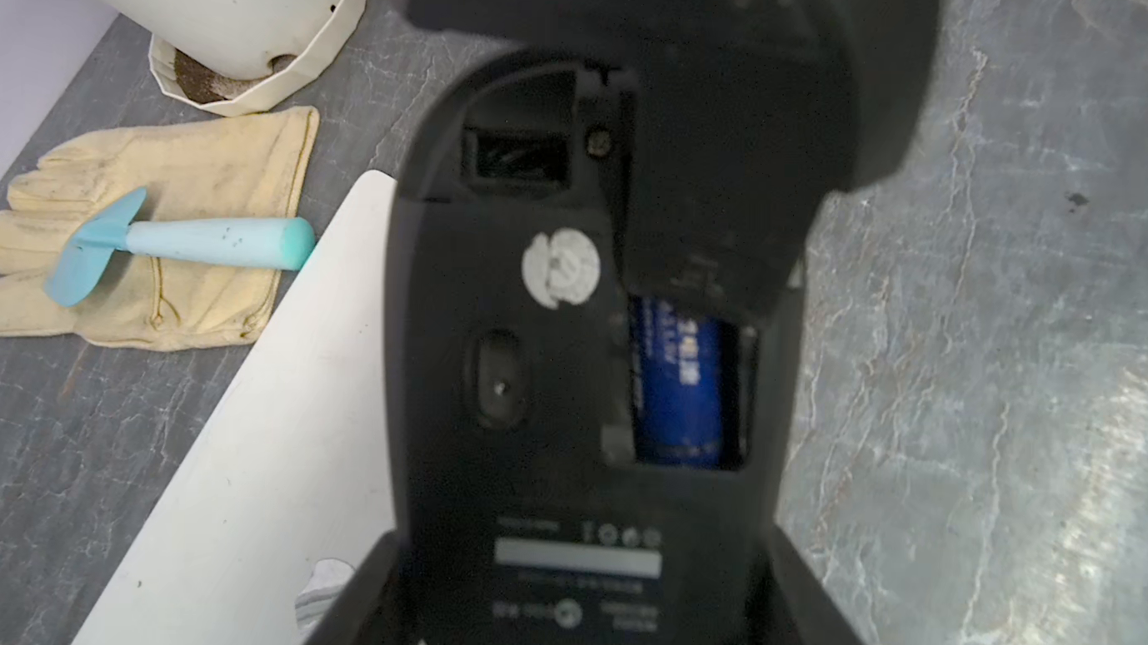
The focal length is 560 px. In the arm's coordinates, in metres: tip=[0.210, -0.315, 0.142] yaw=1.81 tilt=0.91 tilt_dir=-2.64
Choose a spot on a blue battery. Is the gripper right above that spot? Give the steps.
Blue battery: pixel (694, 422)
Going straight down, the gripper lands at: (566, 560)
Offset right in the image ≈ 0.026 m
Offset up in the image ≈ 0.017 m
Image right, in the arm's axes = (cos(yaw), sin(yaw)) = (cos(1.81), sin(1.81)) = (-0.237, 0.972)
Image up, in the arm's axes = (-sin(yaw), cos(yaw)) = (-0.972, -0.237)
Move = offset right × image right + offset up × image up = 0.026 × (-0.237, 0.972) + 0.017 × (-0.972, -0.237) = (-0.023, 0.021) m
Target = tip + move = (0.210, -0.315) + (-0.023, 0.021) = (0.187, -0.294) m
Length of the move = √((-0.023)² + 0.021²) = 0.031 m
Lined up (within 0.02 m)? 0.031 ≥ 0.02, so no
